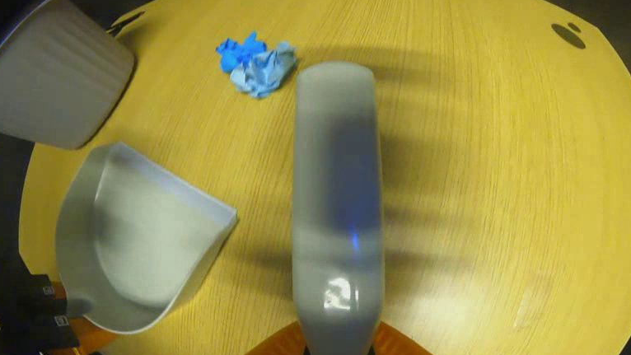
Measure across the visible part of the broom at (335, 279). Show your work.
Physical span ≈ 3.4 cm
Opposite edges: (292, 279), (384, 279)
Apparent span = 384 − 292 = 92 px
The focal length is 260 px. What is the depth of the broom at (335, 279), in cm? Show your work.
Depth = focal length × physical span / apparent span = 260 × 3.4 / 92 = 9.6 cm
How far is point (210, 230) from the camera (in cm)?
18.4
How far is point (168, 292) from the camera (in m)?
0.19
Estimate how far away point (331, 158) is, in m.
0.09
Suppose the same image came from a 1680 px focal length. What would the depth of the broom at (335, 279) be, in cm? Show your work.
Depth = focal length × physical span / apparent span = 1680 × 3.4 / 92 = 62.1 cm
